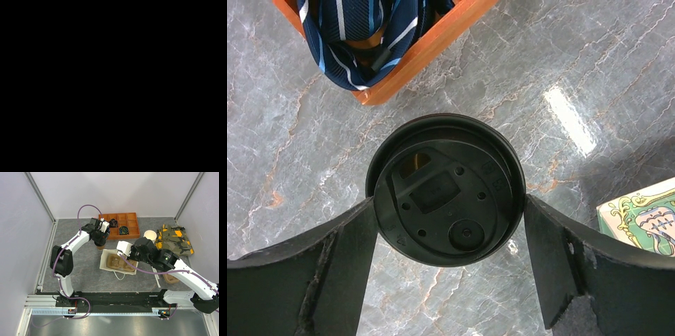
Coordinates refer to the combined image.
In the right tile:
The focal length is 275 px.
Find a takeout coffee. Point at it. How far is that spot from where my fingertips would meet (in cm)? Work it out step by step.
Where the fingertips would meet: pixel (452, 203), depth ~ 14.9 cm
Takeout coffee: pixel (444, 185), depth ~ 13.9 cm
Forward = object depth - fingertip depth = 13.9 - 14.9 = -1.0 cm
Right of the fingertips ~ -0.3 cm
Down from the fingertips ~ -1.0 cm
Distance = sqrt(forward**2 + right**2 + down**2) = sqrt((-1.0)**2 + (-0.3)**2 + (-1.0)**2) = 1.4 cm
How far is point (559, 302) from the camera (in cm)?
10.1
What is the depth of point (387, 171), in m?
0.137
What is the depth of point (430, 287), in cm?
27.7
